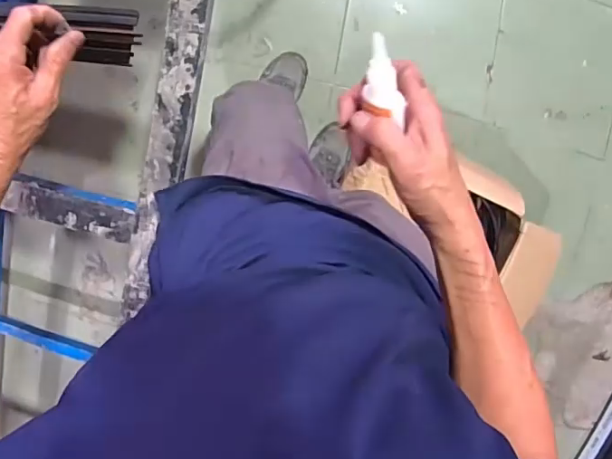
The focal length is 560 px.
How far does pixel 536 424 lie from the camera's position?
409 mm

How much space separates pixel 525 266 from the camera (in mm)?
1264

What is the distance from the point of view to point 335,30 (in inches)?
52.14

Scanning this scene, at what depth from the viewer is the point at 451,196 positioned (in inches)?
16.20

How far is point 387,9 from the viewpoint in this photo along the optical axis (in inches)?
51.35

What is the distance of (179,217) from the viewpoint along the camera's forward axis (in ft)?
1.804

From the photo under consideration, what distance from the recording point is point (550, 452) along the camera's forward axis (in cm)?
40.7

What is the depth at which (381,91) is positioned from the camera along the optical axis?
0.403 meters

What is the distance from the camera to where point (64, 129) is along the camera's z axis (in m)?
1.412
